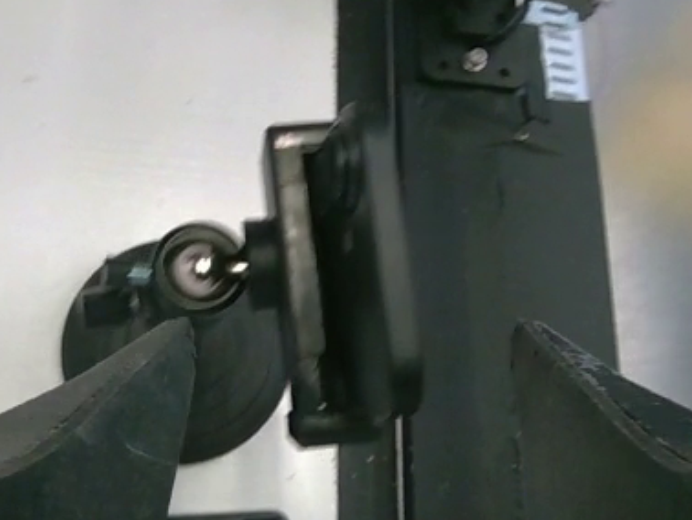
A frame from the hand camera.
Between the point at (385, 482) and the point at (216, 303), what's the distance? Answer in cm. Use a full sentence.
In the real scene, the point at (385, 482) and the point at (216, 303) are separated by 20.9 centimeters, point to point.
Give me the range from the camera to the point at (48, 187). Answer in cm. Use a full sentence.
The camera is separated from the point at (48, 187) by 37.0 centimeters.
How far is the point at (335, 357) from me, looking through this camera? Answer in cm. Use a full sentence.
The camera is separated from the point at (335, 357) by 18.1 centimeters.
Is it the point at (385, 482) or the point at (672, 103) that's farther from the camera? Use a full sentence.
Between the point at (672, 103) and the point at (385, 482), the one that lies farther from the camera is the point at (672, 103).
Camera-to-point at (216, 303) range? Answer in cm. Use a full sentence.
In camera coordinates, the point at (216, 303) has a depth of 19.8 centimeters.
